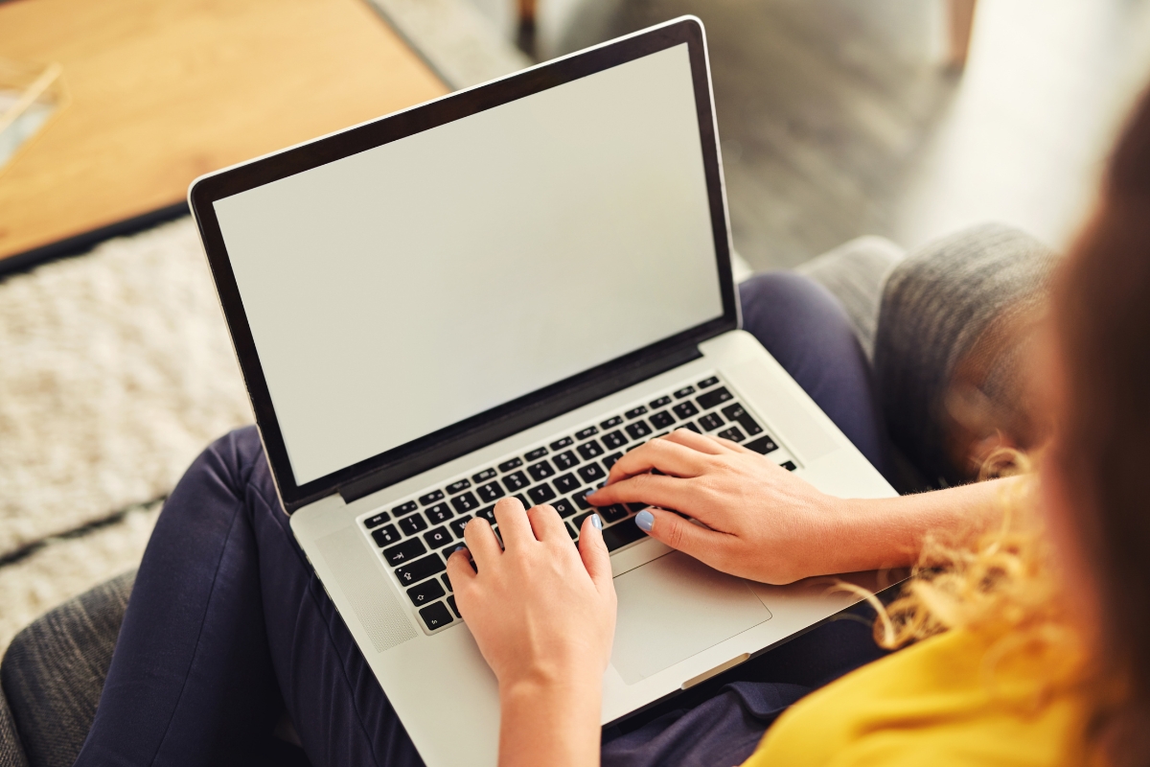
(1) Does the camera see the blank white screen at (x=473, y=261) at a greater distance than point (x=785, y=304)? Return a boolean.
Solution: False
(2) what is the distance from camera to point (x=720, y=327) minus the distance to point (x=538, y=557)
Report lengths in centimetres.
Solution: ~16.9 centimeters.
(3) how far apart the blank white screen at (x=473, y=261) and the laptop keyboard at (x=550, y=483)
Report lengths in centimetres.
Solution: ~16.3 centimeters.
(4) Distance between point (x=538, y=557) and point (x=720, y=327) please
Report lengths in centimetres.
Solution: ~26.3 centimeters.
(5) Estimate the distance from the camera to the laptop keyboard. Report lengths in centimetres.
Solution: ~92.7 centimeters.
(6) Checking: how far is point (x=427, y=584) from my camera right now (centimetres)?
Solution: ~87.6 centimeters.
